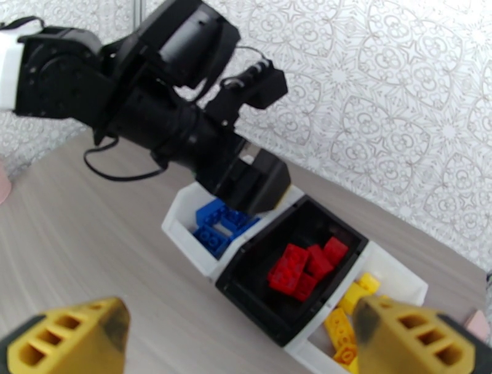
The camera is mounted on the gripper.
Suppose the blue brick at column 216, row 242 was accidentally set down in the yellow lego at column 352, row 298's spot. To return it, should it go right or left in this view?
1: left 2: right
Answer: 1
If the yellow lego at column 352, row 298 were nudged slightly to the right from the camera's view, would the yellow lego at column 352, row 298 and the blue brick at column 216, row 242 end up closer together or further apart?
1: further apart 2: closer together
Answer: 1
